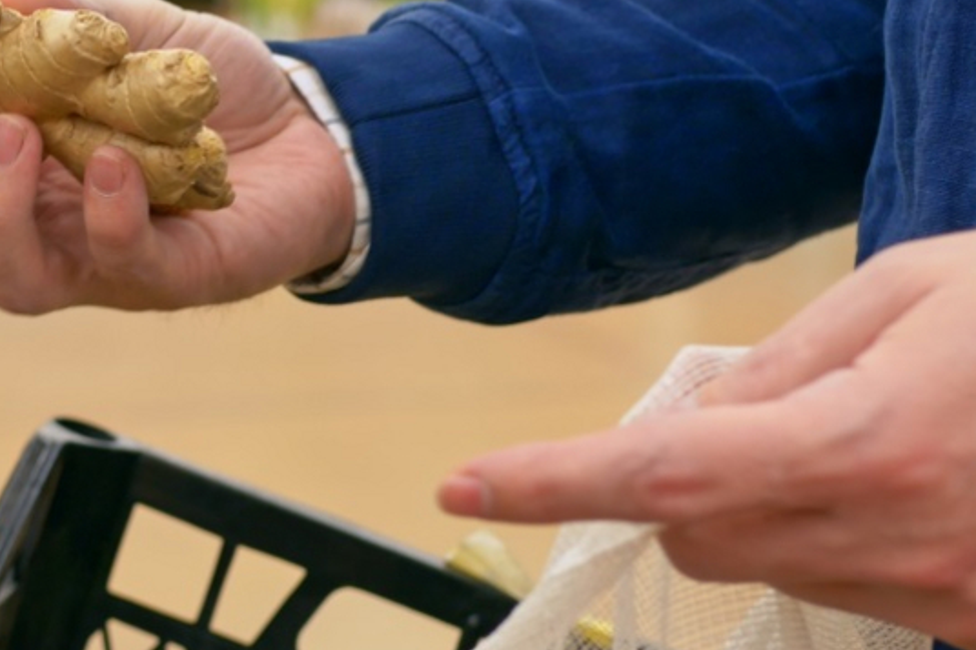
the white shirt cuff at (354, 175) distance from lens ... 101.3 cm.
